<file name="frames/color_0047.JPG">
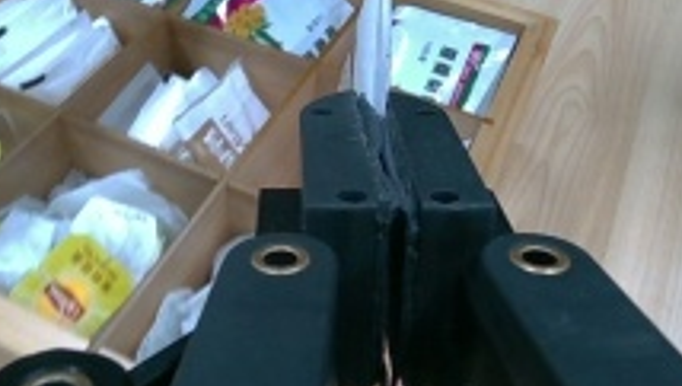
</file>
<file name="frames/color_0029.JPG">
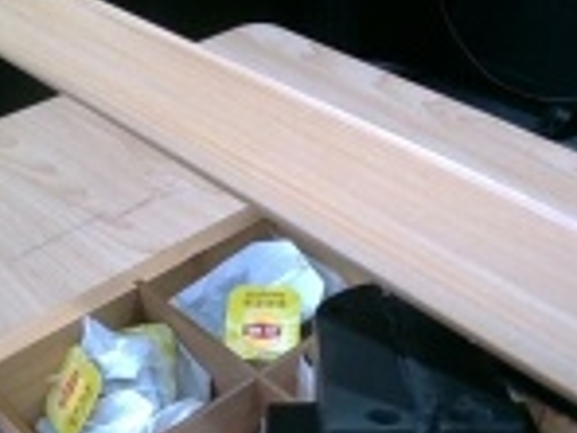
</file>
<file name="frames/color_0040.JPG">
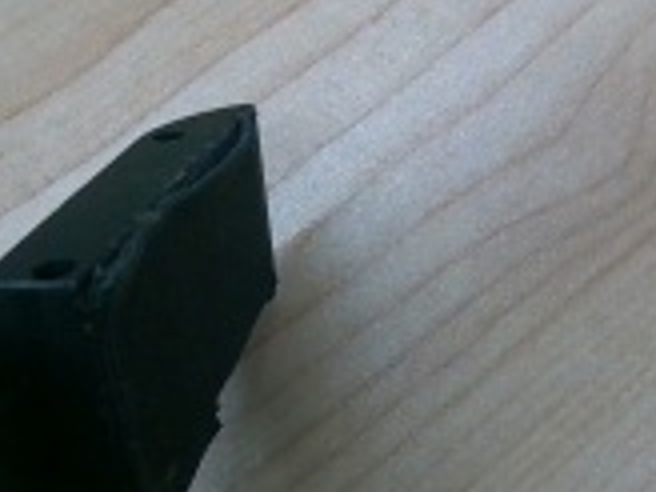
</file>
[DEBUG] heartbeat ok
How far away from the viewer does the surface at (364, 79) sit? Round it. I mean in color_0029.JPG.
62 centimeters.
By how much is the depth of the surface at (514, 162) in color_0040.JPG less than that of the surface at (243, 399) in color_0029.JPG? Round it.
17 centimeters.
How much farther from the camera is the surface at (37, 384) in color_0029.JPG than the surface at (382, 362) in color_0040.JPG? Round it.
20 centimeters.
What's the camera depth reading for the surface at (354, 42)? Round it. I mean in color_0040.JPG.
12 centimeters.
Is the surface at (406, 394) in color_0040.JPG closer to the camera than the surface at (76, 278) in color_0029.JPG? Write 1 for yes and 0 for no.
1
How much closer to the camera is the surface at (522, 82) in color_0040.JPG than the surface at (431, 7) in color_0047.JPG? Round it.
20 centimeters.
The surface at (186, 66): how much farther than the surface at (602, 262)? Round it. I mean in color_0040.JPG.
2 centimeters.
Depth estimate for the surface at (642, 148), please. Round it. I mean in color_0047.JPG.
36 centimeters.
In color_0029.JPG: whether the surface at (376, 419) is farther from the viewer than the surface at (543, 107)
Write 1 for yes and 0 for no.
0
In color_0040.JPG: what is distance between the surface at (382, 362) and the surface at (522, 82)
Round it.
4 centimeters.
